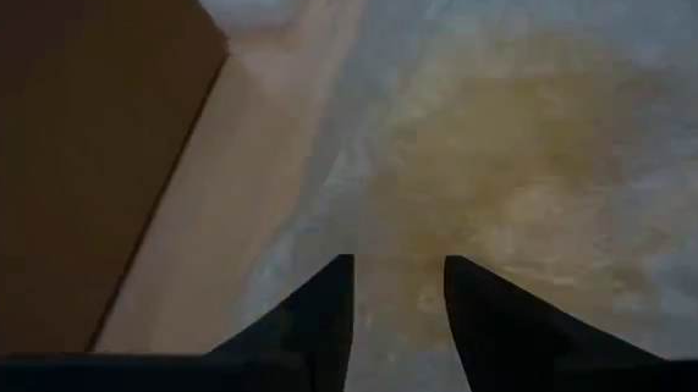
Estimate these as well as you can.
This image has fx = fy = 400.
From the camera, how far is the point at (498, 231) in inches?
7.5
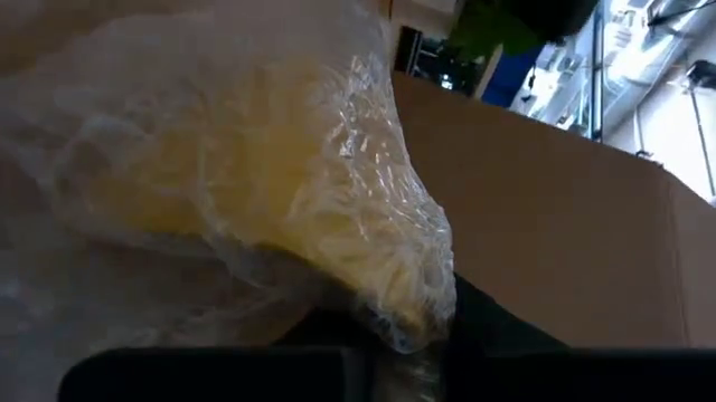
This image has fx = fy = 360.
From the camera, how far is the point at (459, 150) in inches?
10.6
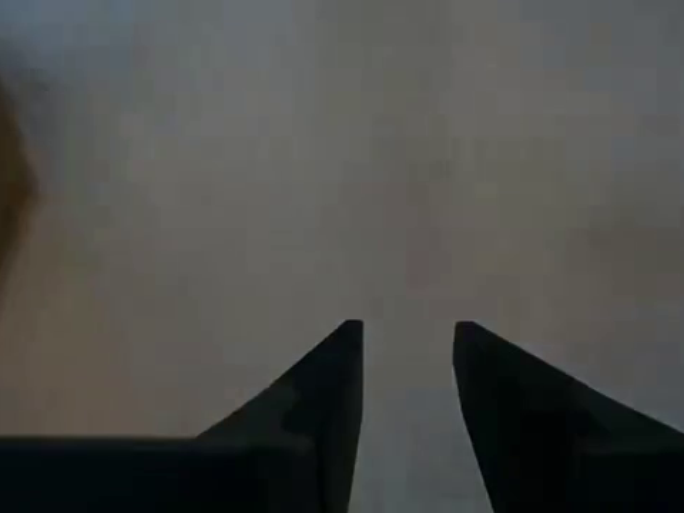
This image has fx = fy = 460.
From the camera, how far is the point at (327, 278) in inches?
6.9
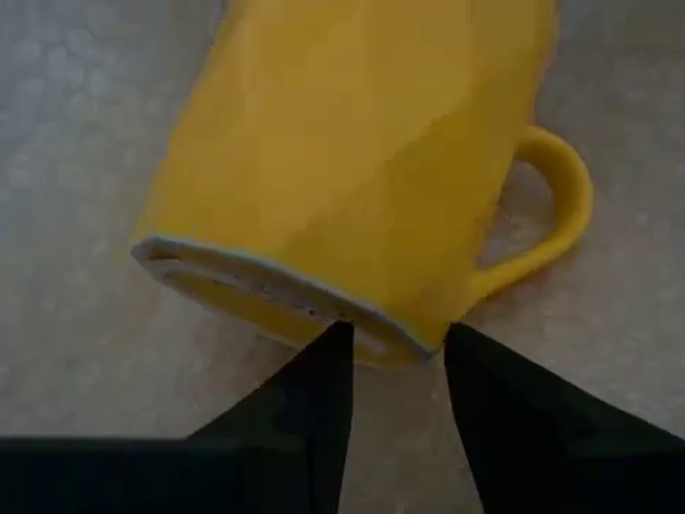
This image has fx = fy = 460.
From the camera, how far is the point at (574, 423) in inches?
2.3
